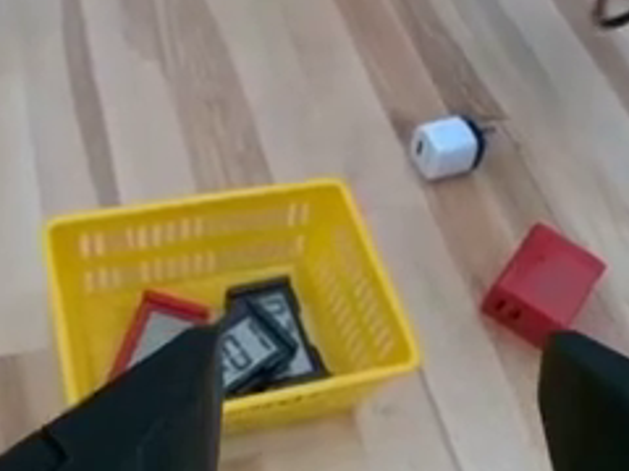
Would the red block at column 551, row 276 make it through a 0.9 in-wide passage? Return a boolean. False
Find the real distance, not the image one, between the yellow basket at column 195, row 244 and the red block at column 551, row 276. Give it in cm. Roughly 19.0 cm in a straight line.
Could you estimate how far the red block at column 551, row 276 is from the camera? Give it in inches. I'd say 17.9 in.
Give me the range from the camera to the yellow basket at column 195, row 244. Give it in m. 0.432 m or so.
